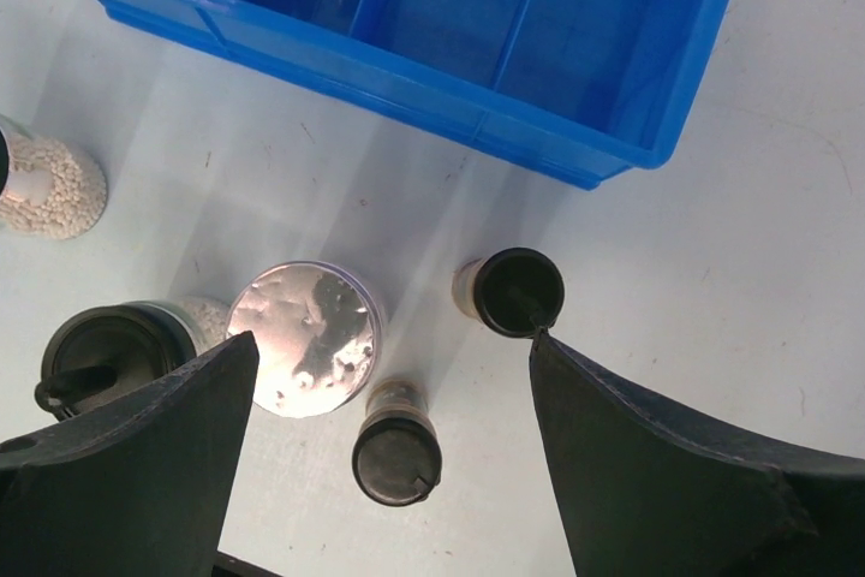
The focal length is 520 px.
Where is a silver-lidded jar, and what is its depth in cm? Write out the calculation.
Pixel: (309, 309)
Edges: (281, 265), (341, 405)
Size in the image = sqrt((341 - 281)^2 + (405 - 265)^2) = 152 px
Real size: about 5.6 cm
Depth = focal length * real size / size in the image = 520 * 5.6 / 152 = 19.2 cm
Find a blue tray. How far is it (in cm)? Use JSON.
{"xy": [553, 83], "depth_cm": 33.2}
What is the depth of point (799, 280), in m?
0.337
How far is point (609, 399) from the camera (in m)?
0.095
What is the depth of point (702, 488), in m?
0.066
